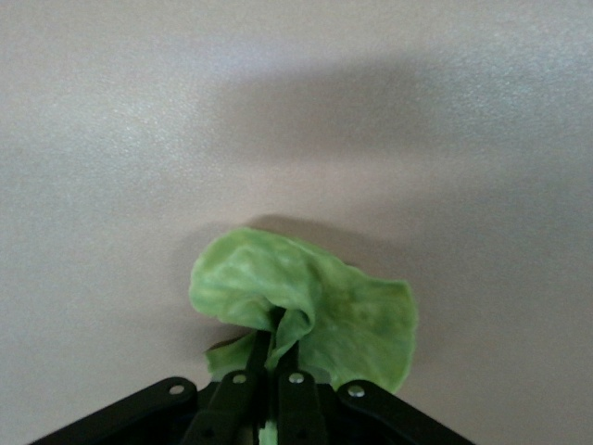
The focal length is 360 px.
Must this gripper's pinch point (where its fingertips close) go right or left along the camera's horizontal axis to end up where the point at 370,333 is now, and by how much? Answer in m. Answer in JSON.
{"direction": "right", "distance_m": 0.040}

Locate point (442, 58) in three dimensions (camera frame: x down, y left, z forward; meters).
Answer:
(-0.060, -0.051, 0.127)

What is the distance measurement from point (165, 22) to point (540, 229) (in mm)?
162

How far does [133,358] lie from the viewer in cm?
15.9

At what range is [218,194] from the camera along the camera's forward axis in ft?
0.459

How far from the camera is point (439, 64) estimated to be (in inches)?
5.03

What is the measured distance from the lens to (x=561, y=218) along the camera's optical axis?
14.2 centimetres

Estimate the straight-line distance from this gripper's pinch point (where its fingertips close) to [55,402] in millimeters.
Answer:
105

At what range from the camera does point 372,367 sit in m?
0.151

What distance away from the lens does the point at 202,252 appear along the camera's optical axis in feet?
0.473

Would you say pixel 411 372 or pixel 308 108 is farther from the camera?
pixel 411 372

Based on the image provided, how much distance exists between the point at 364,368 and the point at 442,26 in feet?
0.441

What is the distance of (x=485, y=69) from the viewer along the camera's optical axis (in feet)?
0.422

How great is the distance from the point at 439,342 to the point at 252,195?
4.05 inches

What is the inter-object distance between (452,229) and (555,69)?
0.068 m

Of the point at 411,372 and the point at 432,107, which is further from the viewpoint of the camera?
the point at 411,372

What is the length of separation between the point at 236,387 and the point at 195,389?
1.4 cm

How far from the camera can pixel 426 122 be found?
0.132 m

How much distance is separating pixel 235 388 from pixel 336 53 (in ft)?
0.383

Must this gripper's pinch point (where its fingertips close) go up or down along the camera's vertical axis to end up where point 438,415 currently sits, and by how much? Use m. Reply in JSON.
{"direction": "down", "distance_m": 0.026}

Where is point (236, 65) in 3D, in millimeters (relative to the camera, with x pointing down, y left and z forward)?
(-58, 22, 128)

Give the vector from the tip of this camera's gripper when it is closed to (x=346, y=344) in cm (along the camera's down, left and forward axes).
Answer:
(-1.3, -3.0, -1.5)

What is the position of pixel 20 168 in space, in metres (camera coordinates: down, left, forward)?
(-0.022, 0.108, 0.137)

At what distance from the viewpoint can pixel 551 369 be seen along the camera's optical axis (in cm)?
15.9

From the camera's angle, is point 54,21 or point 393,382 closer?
point 54,21
